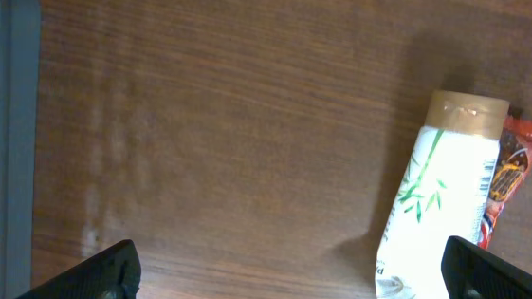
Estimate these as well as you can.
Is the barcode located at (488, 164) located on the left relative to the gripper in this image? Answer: No
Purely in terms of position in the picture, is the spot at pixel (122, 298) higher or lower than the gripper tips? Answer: In the picture, the spot at pixel (122, 298) appears lower than the gripper tips.
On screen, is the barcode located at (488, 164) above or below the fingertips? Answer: The barcode located at (488, 164) appears above the fingertips in the camera image.
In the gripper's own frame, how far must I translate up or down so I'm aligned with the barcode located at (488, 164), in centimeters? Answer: Shift 2.5 cm down.
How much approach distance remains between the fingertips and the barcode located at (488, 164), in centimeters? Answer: 10.1 cm in the pointing direction.
